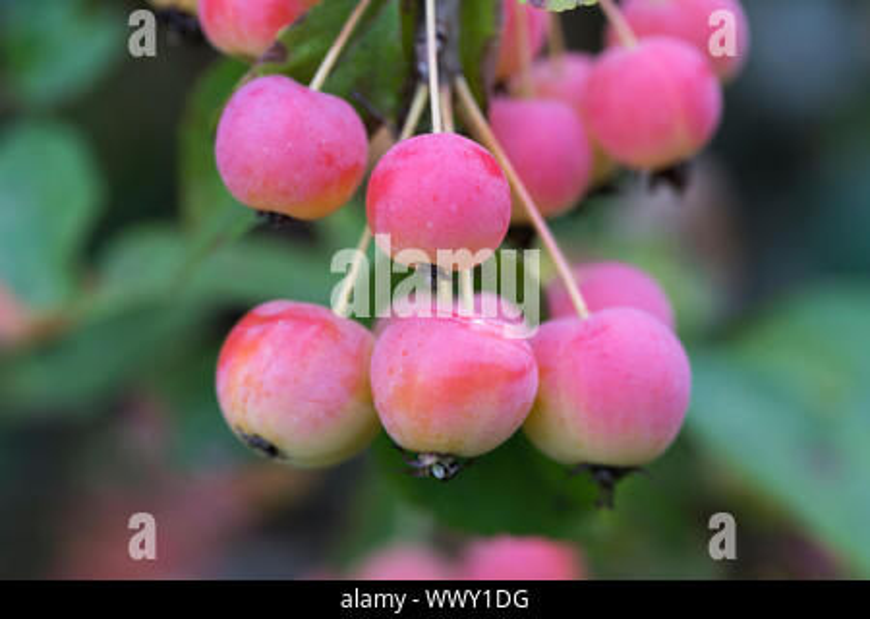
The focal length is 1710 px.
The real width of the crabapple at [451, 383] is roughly 0.9 inches.
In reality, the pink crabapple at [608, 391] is 0.9 inches wide.
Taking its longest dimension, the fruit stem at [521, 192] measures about 1.6 inches.
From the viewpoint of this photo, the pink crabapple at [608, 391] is 9.7 inches away.
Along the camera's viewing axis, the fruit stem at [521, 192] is 10.1 inches out.
